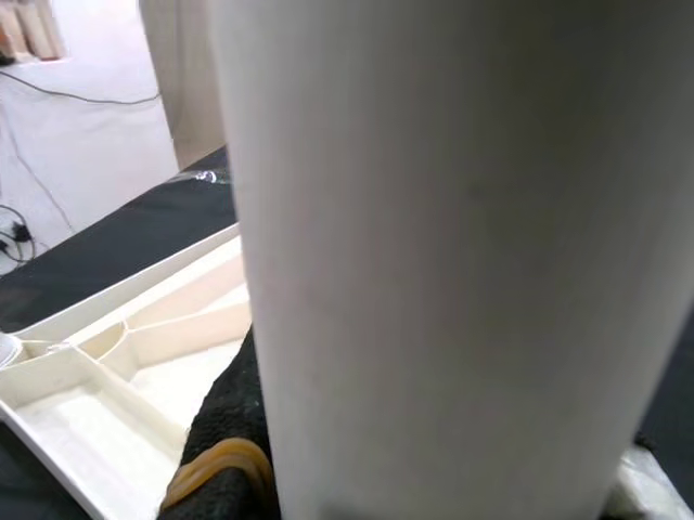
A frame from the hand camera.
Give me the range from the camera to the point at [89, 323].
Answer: Roughly 31.7 centimetres.
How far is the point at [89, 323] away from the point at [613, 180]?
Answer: Roughly 35.2 centimetres.
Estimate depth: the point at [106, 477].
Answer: Roughly 23.1 centimetres.
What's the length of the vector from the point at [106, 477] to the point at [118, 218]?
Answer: Roughly 43.3 centimetres.
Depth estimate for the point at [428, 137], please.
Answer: Roughly 4.2 centimetres.
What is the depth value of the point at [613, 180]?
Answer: Roughly 4.2 centimetres.
